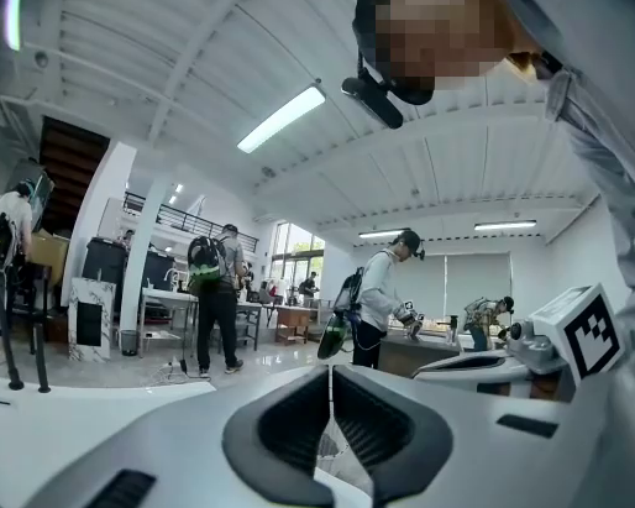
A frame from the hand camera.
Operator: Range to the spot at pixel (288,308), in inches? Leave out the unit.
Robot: 140.1
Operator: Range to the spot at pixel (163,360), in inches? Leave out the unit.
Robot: 64.3
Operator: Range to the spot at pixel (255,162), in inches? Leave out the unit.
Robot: 106.8
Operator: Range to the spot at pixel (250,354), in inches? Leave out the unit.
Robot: 100.5
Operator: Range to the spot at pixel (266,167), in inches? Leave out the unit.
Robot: 90.6
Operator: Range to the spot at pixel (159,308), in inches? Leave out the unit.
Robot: 83.7
